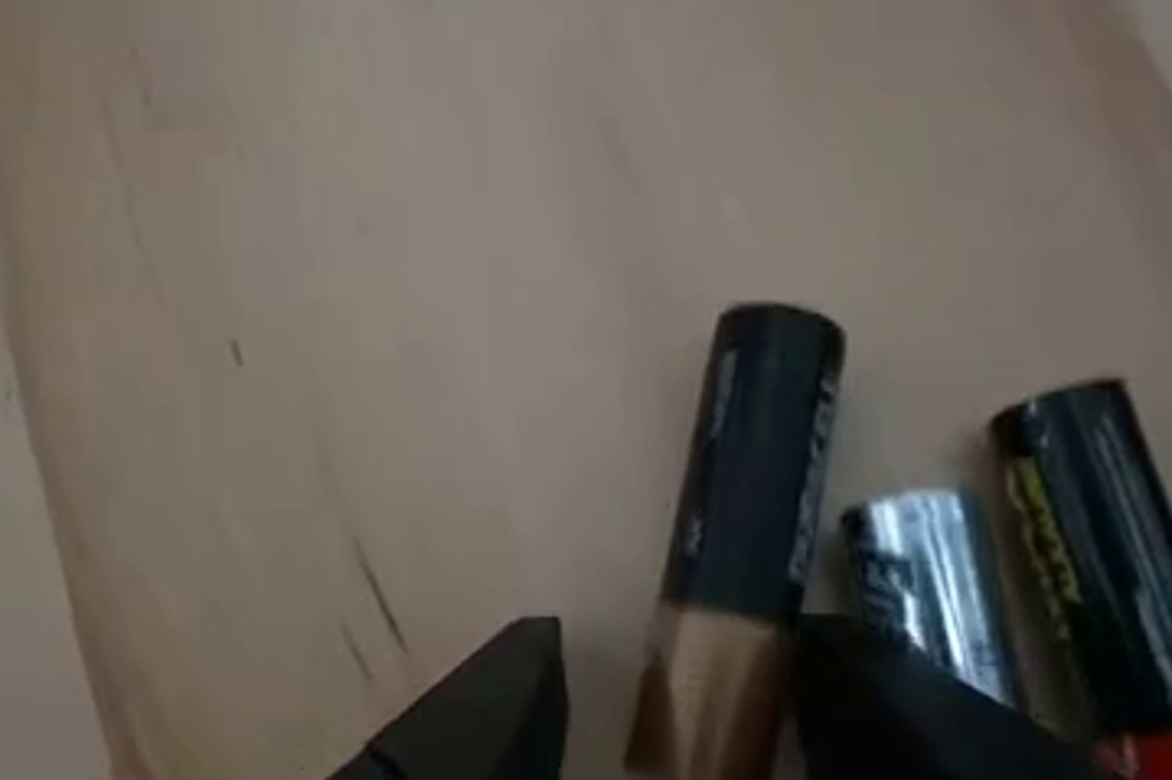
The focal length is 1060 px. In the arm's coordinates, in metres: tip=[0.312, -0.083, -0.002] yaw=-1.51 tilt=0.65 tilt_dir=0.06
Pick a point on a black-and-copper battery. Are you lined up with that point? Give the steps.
Black-and-copper battery: at (739, 589)
Spot straight below the gripper: (669, 663)
Error right in the picture ~ 0.005 m
Error up in the picture ~ 0.005 m
Picture right, in the arm's axes = (cos(yaw), sin(yaw)) = (cos(-1.51), sin(-1.51)) = (0.061, -0.998)
Picture up, in the arm's axes = (-sin(yaw), cos(yaw)) = (0.998, 0.061)
Move = error right * picture right + error up * picture up = 0.005 * (0.061, -0.998) + 0.005 * (0.998, 0.061) = (0.005, -0.005) m
New position = tip + move = (0.312, -0.083) + (0.005, -0.005) = (0.317, -0.088) m
Length of the move = sqrt(0.005**2 + (-0.005)**2) = 0.007 m
Lined up (within 0.02 m)? 0.007 < 0.02, so yes
